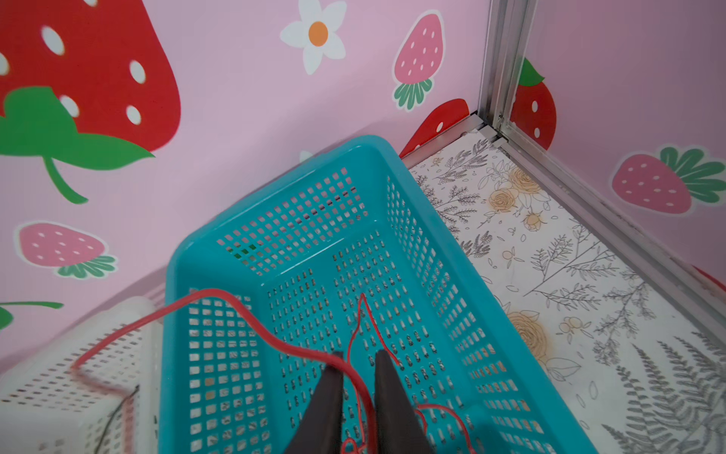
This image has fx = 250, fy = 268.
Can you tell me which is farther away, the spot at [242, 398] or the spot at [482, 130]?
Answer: the spot at [482, 130]
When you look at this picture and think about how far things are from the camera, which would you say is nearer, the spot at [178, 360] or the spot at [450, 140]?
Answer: the spot at [178, 360]
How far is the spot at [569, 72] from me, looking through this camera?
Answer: 26.9 centimeters
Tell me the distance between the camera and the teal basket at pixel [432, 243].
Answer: 20.2 centimeters
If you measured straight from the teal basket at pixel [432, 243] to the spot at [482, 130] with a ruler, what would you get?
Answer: 24.7 centimeters
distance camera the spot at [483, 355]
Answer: 18.5 centimeters
